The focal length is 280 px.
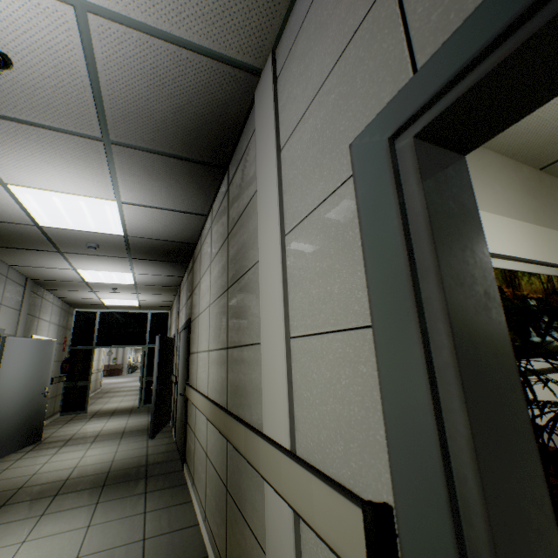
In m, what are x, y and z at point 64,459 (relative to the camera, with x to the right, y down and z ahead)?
(-3.60, 3.02, 4.69)

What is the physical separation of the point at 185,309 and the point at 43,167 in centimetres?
339

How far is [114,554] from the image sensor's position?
2322mm

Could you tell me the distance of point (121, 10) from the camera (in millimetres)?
1431

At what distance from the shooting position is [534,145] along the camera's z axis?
2535 millimetres

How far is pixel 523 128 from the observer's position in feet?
7.66

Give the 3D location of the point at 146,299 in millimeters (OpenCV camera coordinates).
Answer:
(-3984, 614, 8359)

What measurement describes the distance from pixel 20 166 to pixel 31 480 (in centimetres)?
420

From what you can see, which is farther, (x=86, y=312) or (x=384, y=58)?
(x=86, y=312)

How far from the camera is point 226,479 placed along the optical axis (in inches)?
79.7

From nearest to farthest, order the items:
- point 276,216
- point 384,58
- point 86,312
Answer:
point 384,58 < point 276,216 < point 86,312

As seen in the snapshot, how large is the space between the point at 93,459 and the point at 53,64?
543 cm

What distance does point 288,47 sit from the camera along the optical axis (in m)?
1.49

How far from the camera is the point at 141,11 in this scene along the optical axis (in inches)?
56.6

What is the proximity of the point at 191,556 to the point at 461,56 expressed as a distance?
133 inches

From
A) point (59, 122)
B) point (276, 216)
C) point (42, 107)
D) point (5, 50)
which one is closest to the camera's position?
point (276, 216)

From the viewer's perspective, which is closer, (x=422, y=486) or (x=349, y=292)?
(x=422, y=486)

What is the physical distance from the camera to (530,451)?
57 centimetres

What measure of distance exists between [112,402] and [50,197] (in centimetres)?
1045

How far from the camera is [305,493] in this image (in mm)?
938

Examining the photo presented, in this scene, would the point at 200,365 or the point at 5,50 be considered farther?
the point at 200,365

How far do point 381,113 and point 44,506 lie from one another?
4841 mm

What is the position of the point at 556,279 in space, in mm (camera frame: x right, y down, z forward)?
(2442, 4, 2453)
